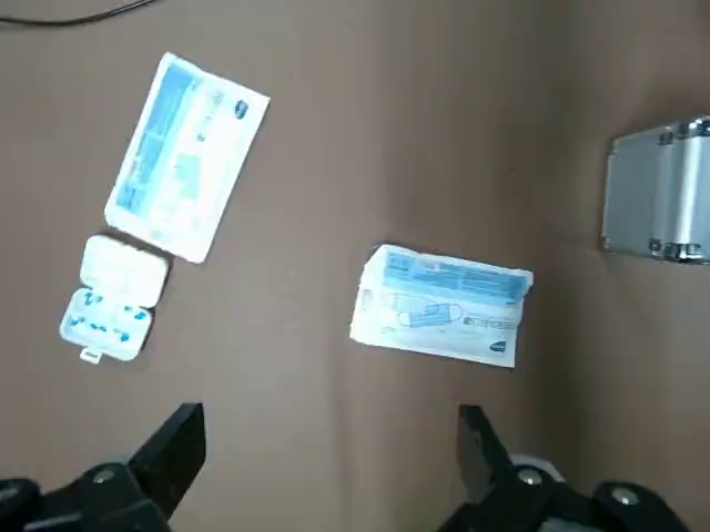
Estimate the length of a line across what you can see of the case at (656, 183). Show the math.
Actual size ≈ 15.6 cm
Opposite edges: (656, 128), (656, 258)
Size in pixels = 258 - 128 = 130 px
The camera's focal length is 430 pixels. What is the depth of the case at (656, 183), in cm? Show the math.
Distance = focal length × actual size / size in pixels = 430 × 15.6 / 130 = 51.6 cm
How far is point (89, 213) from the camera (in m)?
0.592
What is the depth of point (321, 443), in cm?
64.8
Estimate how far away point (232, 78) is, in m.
0.575
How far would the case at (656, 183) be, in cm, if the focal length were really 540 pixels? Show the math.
Distance = focal length × actual size / size in pixels = 540 × 15.6 / 130 = 64.8 cm
